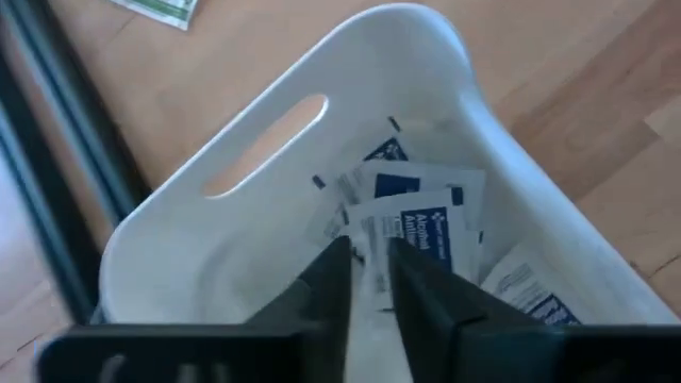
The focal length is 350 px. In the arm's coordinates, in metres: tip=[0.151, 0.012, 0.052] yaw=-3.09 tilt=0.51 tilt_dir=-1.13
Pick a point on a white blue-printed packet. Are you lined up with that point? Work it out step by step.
White blue-printed packet: pixel (524, 282)
Going straight down, the gripper lands at: (390, 248)
Error right in the picture: about 0.055 m
Error up in the picture: about -0.013 m
Picture right, in the arm's axes = (cos(yaw), sin(yaw)) = (cos(-3.09), sin(-3.09)) = (-0.999, -0.052)
Picture up, in the arm's axes = (-sin(yaw), cos(yaw)) = (0.052, -0.999)
Move = error right * picture right + error up * picture up = 0.055 * (-0.999, -0.052) + (-0.013) * (0.052, -0.999) = (-0.056, 0.010) m
Goal = tip + move = (0.151, 0.012) + (-0.056, 0.010) = (0.095, 0.022) m
Distance to move = sqrt((-0.056)^2 + 0.010^2) = 0.057 m
Lined up (within 0.02 m)? 0.057 >= 0.02, so no
